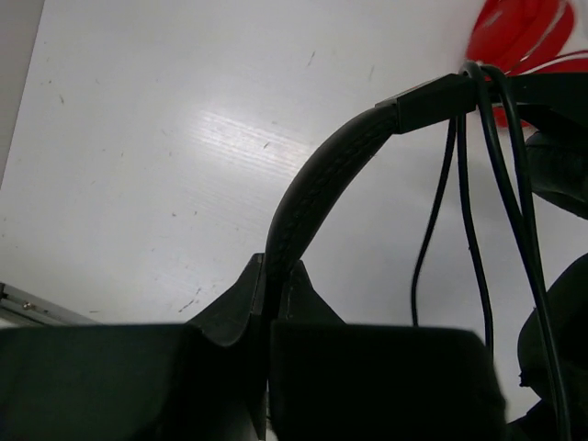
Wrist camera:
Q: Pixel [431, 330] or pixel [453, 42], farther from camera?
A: pixel [453, 42]
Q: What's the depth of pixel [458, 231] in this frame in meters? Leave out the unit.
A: 0.388
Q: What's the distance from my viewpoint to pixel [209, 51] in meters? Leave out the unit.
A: 0.388
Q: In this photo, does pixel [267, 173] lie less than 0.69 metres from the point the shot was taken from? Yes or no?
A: Yes
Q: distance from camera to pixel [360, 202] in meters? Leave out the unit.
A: 0.394
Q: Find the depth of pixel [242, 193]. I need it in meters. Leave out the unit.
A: 0.404
